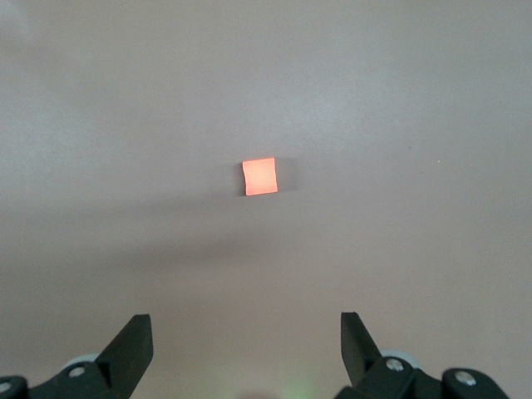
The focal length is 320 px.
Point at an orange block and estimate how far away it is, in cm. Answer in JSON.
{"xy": [259, 170], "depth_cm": 59.7}
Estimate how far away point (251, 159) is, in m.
0.645
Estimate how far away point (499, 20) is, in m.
0.601
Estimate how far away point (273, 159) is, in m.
0.595
